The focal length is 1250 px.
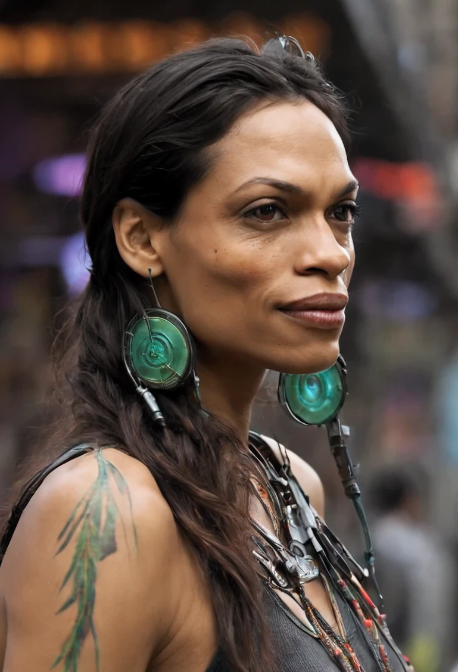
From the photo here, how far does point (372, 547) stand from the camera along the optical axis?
271cm

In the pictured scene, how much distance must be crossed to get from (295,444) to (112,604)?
9200mm

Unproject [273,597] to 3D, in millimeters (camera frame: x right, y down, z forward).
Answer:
(77, 449, 2137)

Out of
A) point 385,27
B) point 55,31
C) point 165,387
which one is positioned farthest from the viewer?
point 385,27

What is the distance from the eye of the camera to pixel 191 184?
7.32ft

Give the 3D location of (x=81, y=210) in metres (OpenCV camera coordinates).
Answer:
(-0.29, -0.24, 2.44)

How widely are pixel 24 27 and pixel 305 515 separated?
23.3 feet

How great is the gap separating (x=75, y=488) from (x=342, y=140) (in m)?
0.95

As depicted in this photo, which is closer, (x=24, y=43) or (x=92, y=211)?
(x=92, y=211)

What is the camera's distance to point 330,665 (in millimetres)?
2129

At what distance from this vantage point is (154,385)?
2.21m

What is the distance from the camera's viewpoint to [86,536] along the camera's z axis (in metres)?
1.91

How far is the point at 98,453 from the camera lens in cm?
203

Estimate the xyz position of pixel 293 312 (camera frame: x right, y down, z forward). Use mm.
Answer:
(116, -41, 2238)

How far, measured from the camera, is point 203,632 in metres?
1.99

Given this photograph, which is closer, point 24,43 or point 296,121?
point 296,121

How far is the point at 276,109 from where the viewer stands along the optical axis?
2.29m

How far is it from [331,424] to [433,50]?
23774mm

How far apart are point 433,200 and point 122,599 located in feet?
45.1

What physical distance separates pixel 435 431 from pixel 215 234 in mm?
22363

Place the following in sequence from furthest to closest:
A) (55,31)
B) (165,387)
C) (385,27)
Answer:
(385,27), (55,31), (165,387)

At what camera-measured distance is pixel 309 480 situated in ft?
9.75

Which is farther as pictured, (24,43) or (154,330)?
(24,43)
